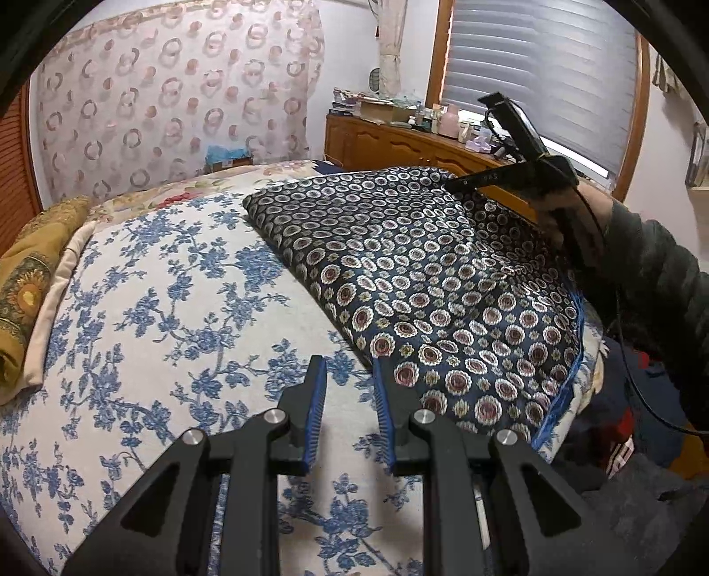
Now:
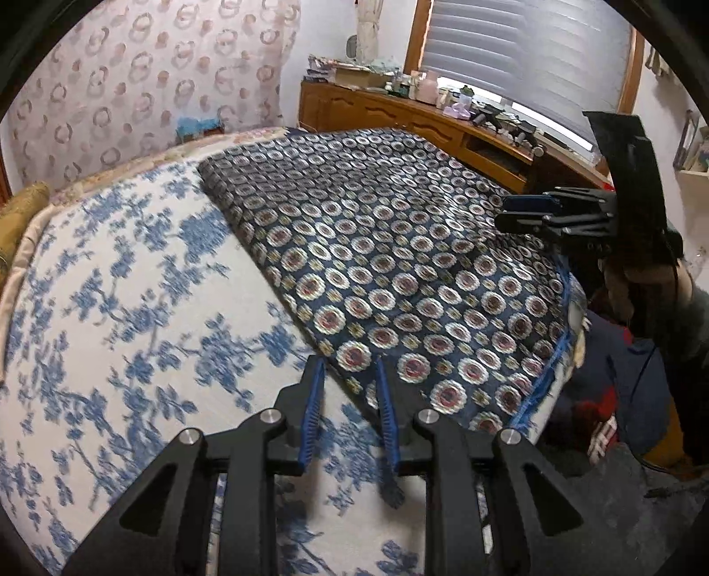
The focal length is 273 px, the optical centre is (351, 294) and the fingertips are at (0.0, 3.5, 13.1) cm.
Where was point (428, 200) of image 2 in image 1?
[455, 237]
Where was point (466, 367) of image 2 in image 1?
[500, 385]
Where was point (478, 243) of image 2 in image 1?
[500, 281]
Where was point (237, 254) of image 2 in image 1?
[296, 287]
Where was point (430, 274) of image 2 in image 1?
[459, 311]
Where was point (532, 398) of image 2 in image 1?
[551, 412]
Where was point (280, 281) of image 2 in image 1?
[336, 315]
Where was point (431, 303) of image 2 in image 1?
[463, 333]
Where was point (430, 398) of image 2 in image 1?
[475, 411]
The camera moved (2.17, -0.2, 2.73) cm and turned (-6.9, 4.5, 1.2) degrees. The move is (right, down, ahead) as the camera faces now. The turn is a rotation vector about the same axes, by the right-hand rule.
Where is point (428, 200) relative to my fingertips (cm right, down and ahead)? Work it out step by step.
In image 1: (455, 237)
Lens distortion: too large to triangulate
Estimated depth ~ 25.5 cm
Right of the camera ~ 7.7 cm
Down from the camera ~ -9.4 cm
Offset = (right, down, depth) - fingertips = (7.7, -9.4, 25.5) - (0.0, 3.5, 13.1) = (7.7, -12.9, 12.4) cm
Between the fingers? no
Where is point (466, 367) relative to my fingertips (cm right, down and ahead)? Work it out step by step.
In image 1: (500, 385)
Lens distortion: too large to triangulate
Estimated depth ~ 14.6 cm
Right of the camera ~ 6.8 cm
Down from the camera ~ 4.3 cm
Offset = (right, down, depth) - fingertips = (6.8, 4.3, 14.6) - (0.0, 3.5, 13.1) = (6.8, 0.8, 1.5) cm
Between the fingers? no
